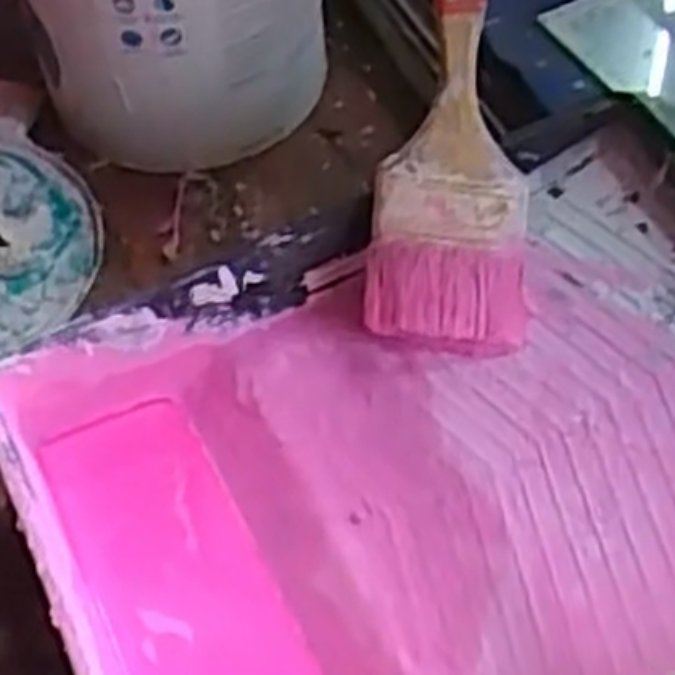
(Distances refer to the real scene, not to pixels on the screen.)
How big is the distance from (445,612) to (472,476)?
0.062m

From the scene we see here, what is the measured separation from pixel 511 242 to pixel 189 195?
0.220m

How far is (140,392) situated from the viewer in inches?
25.00

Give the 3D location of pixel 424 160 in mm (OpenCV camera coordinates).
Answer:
(41, -84, 609)

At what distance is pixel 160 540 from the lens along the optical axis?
596mm

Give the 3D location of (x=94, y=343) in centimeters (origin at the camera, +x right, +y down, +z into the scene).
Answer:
(-11.3, 0.3, 60.1)

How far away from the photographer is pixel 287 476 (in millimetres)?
589

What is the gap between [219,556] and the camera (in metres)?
0.582

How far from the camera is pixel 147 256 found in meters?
0.724

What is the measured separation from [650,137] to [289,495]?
25.4 centimetres

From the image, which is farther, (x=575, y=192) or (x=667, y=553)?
(x=575, y=192)

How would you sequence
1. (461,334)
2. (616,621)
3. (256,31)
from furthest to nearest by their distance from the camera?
1. (256,31)
2. (461,334)
3. (616,621)

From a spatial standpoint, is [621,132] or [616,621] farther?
[621,132]

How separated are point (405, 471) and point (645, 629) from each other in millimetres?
125

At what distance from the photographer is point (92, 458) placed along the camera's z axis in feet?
2.086

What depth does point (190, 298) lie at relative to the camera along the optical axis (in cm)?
60.7

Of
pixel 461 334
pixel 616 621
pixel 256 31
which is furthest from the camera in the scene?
pixel 256 31

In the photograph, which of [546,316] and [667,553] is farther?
[546,316]

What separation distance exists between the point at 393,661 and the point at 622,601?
97mm

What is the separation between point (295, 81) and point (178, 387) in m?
0.216

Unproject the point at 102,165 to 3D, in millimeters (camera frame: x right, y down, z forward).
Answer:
(-141, -103, 773)

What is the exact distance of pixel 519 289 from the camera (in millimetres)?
605

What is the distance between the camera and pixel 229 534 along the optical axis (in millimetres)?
588
